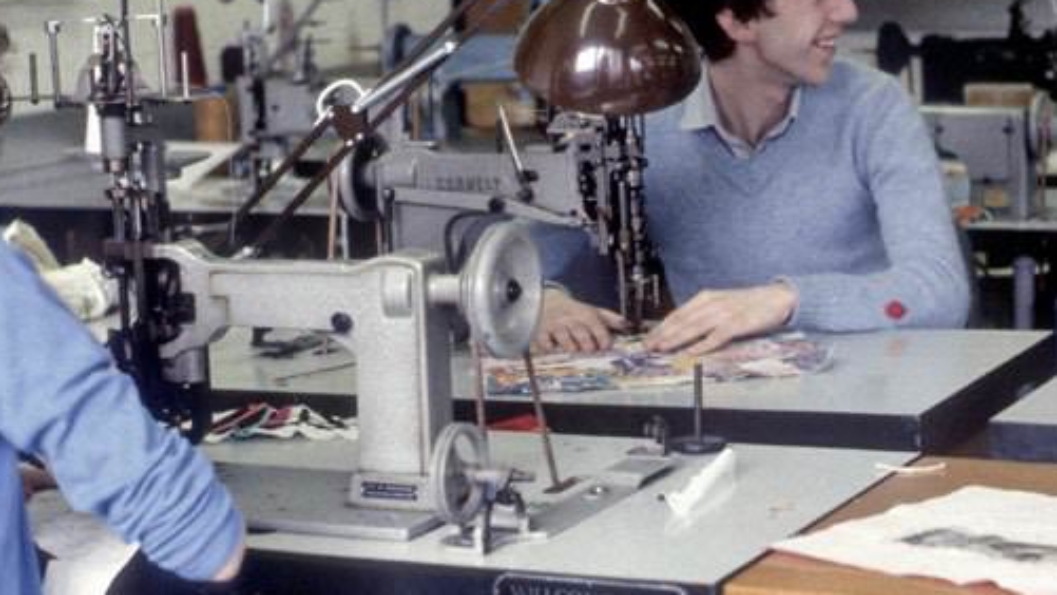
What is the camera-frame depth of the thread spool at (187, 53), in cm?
523.0
